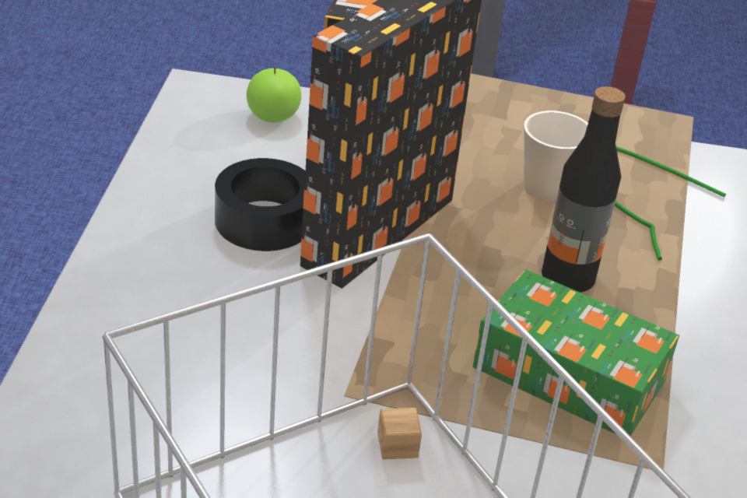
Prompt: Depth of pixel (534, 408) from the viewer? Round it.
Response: 1.2 m.

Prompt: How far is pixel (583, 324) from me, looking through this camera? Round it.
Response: About 1.2 m.

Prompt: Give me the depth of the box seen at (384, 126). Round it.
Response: Looks like 1.2 m.

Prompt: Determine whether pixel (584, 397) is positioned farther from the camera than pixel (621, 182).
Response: Nope.

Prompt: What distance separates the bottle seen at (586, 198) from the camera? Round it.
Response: Roughly 1.3 m.

